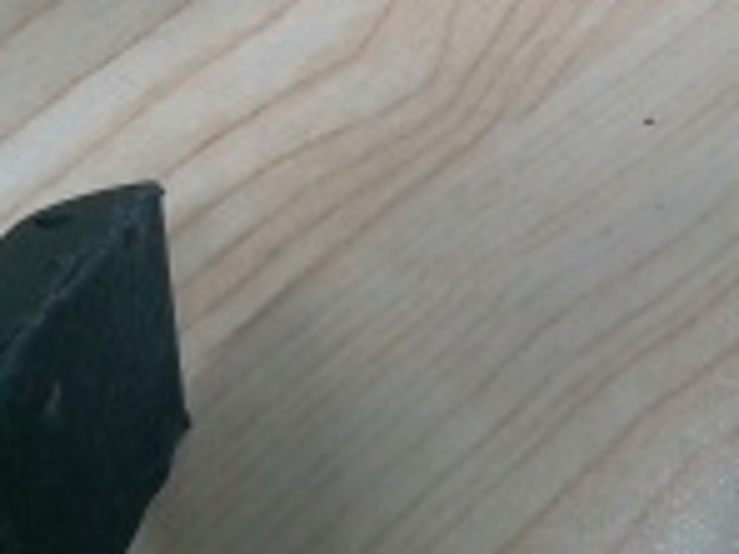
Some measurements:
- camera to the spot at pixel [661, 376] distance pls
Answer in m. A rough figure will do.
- 0.10m
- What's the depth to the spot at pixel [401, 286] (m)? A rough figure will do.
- 0.11m
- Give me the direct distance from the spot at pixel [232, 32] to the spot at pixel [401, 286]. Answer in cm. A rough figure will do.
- 4cm
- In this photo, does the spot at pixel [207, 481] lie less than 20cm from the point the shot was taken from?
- yep
